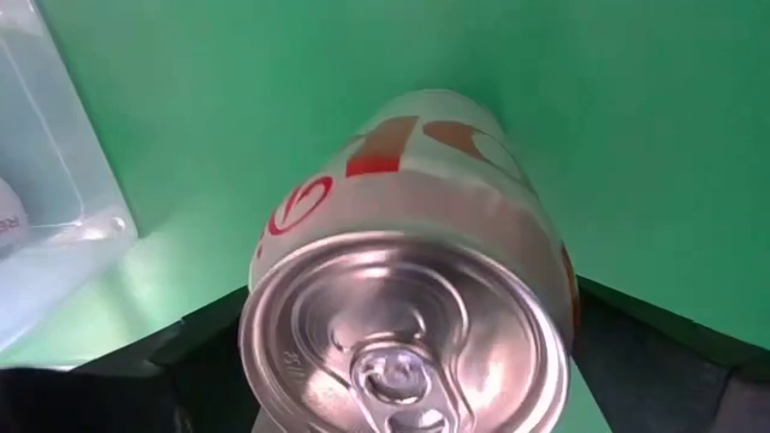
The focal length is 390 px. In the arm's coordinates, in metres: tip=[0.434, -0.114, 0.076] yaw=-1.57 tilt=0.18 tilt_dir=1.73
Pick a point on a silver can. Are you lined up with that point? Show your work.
Silver can: pixel (409, 301)
Spot straight below the gripper: (424, 288)
Error right in the picture ≈ 0.001 m
Error up in the picture ≈ 0.019 m, after correcting for the viewing angle (in raw pixels, the point is below the landing spot)
Picture right, in the arm's axes = (cos(yaw), sin(yaw)) = (cos(-1.57), sin(-1.57)) = (0.001, -1.000)
Picture up, in the arm's axes = (-sin(yaw), cos(yaw)) = (1.000, 0.001)
Move = error right * picture right + error up * picture up = 0.001 * (0.001, -1.000) + 0.019 * (1.000, 0.001) = (0.019, -0.001) m
Goal = tip + move = (0.434, -0.114) + (0.019, -0.001) = (0.453, -0.115) m
Length of the move = sqrt(0.019^2 + (-0.001)^2) = 0.019 m
Lined up (within 0.02 m)? 0.019 < 0.02, so yes
